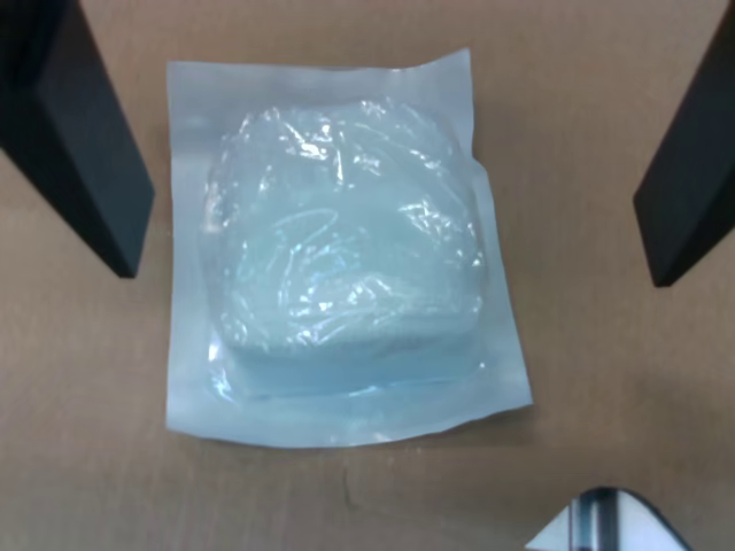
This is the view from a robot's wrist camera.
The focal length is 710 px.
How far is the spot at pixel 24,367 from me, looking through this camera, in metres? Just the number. 0.146
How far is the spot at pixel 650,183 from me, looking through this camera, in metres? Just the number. 0.116
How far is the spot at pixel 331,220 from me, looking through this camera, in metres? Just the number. 0.128
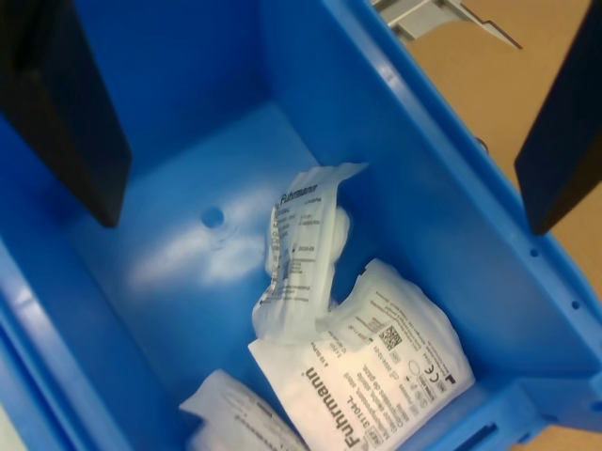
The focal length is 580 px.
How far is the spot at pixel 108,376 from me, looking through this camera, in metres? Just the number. 0.192
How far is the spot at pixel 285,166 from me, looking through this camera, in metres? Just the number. 0.309
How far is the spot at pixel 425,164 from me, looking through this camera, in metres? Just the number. 0.200
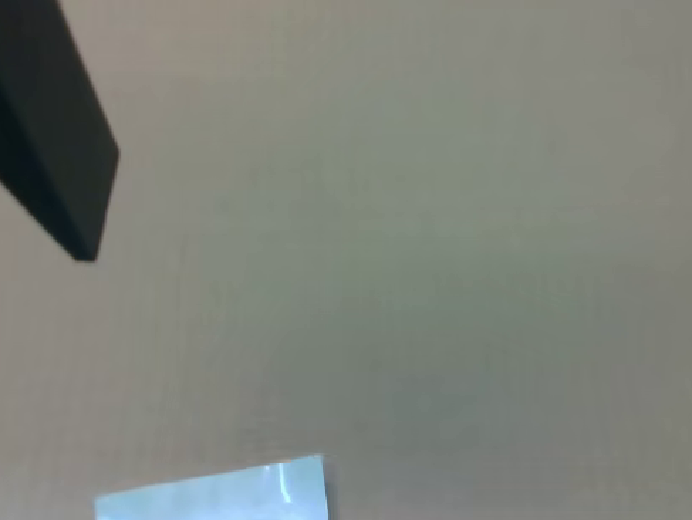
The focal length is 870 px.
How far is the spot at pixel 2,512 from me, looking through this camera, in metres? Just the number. 0.277
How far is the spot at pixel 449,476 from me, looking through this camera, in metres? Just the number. 0.288
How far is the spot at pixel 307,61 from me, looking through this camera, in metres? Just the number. 0.377
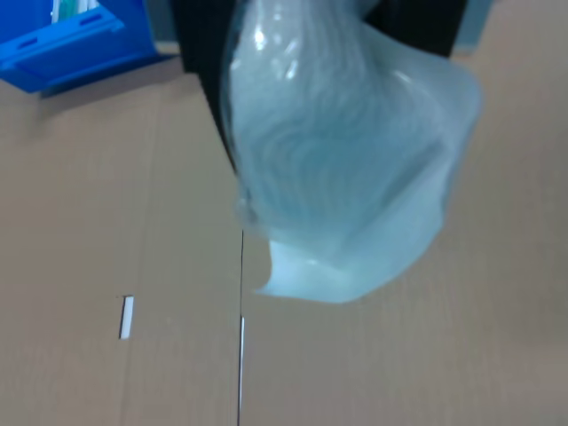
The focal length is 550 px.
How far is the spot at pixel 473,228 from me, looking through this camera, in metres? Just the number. 0.290
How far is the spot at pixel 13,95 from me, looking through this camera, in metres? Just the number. 0.506
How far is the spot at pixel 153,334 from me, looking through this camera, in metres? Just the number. 0.340
